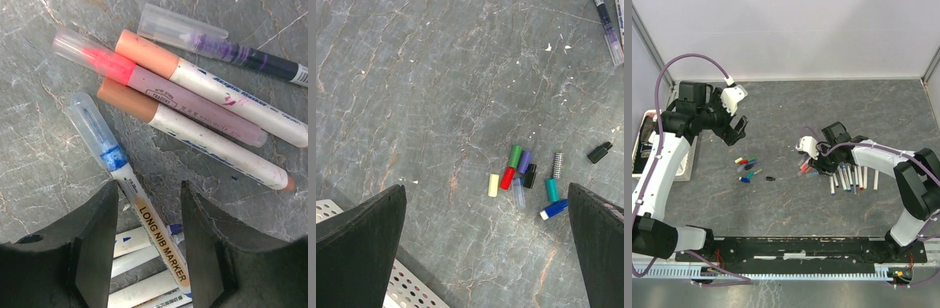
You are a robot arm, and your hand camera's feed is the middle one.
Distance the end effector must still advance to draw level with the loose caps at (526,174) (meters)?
0.14 meters
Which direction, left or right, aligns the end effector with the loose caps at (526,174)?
Right
